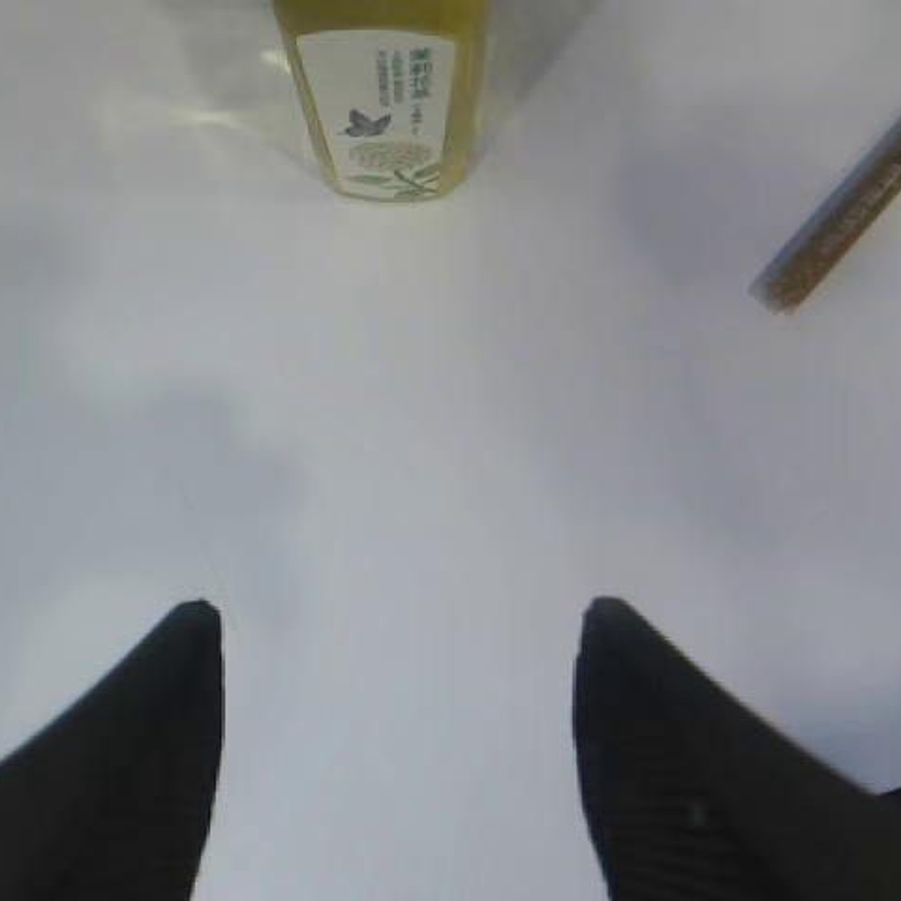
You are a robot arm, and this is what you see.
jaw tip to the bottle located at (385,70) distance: 19.0 cm
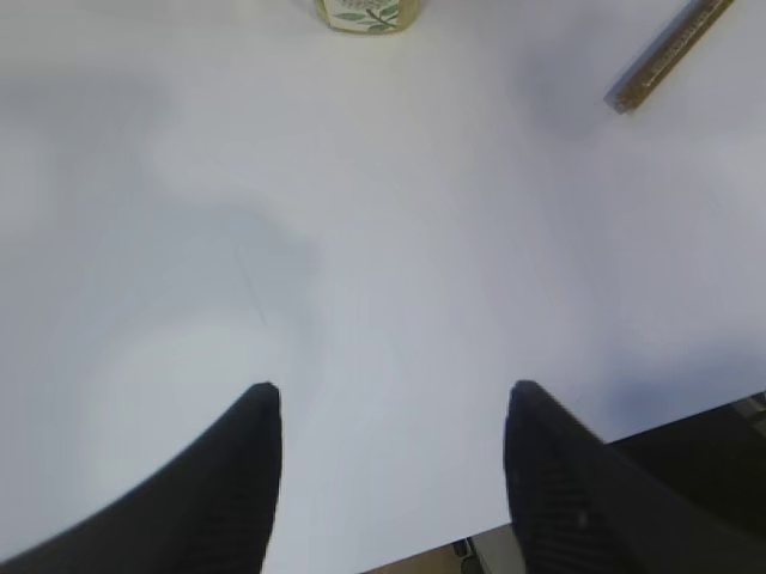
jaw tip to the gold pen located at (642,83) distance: 28.9 cm
